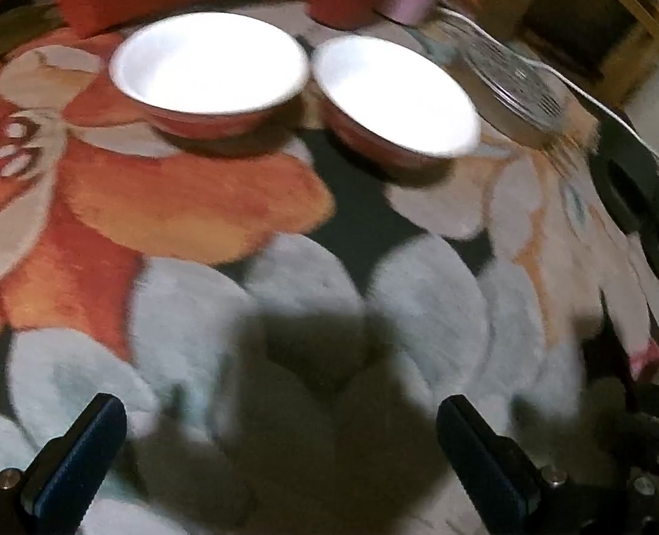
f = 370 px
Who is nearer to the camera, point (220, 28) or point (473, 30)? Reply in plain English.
That would be point (220, 28).

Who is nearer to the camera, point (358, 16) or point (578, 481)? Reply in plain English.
That would be point (578, 481).

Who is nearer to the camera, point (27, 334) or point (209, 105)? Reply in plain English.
That would be point (27, 334).

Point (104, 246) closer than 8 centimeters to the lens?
No.

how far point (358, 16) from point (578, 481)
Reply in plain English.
Best guess: 43.2 centimeters.

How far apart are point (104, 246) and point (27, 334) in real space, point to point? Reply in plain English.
I get 6.3 centimeters.

